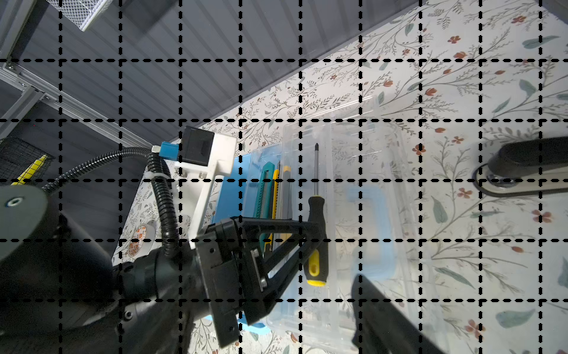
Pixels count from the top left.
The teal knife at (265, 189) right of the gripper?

nope

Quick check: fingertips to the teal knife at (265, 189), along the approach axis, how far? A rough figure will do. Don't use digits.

two hundred fifteen millimetres

